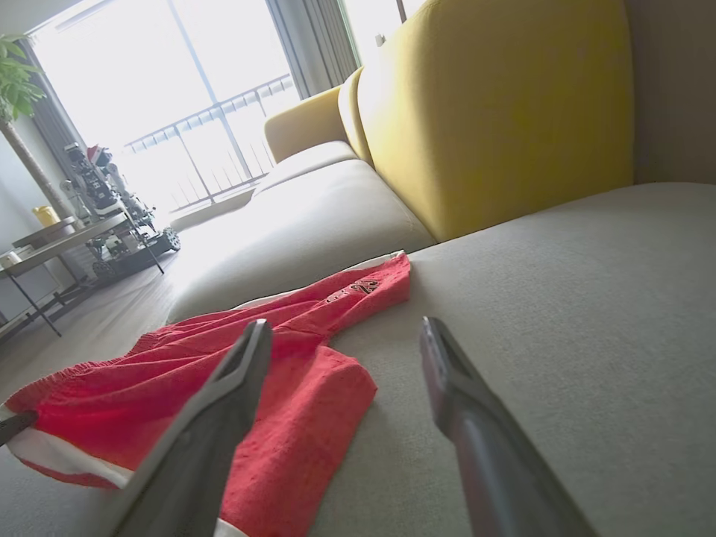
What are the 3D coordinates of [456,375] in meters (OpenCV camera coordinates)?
(0.023, 0.025, 0.086)

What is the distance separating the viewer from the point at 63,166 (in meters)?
2.804

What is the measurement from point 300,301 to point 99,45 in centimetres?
349.3

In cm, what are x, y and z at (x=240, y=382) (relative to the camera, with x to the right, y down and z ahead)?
(-2.6, 2.6, 8.2)

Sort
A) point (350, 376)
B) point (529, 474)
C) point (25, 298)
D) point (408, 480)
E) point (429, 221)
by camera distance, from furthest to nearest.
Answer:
point (25, 298)
point (429, 221)
point (350, 376)
point (408, 480)
point (529, 474)

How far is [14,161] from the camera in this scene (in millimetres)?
2468

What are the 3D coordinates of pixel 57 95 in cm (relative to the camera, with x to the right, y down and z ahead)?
(-236.0, -136.0, 271.1)

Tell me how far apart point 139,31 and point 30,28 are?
0.736 meters

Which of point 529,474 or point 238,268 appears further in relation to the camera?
point 238,268

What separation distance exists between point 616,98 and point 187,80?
10.500 feet

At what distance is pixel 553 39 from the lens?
476 mm

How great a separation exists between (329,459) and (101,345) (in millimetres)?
1742

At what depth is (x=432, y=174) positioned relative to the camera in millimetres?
598

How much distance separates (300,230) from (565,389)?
0.645 metres

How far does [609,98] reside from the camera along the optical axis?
0.501 metres

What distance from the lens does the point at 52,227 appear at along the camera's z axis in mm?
2240

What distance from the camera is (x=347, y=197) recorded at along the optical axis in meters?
0.916

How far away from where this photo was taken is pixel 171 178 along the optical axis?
3.201 meters

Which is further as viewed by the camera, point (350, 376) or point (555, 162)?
point (555, 162)

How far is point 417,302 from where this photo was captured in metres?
0.362

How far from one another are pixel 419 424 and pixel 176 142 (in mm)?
3461

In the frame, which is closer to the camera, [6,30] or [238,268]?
[238,268]

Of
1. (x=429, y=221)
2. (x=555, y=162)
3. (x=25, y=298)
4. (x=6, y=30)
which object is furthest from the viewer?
(x=6, y=30)
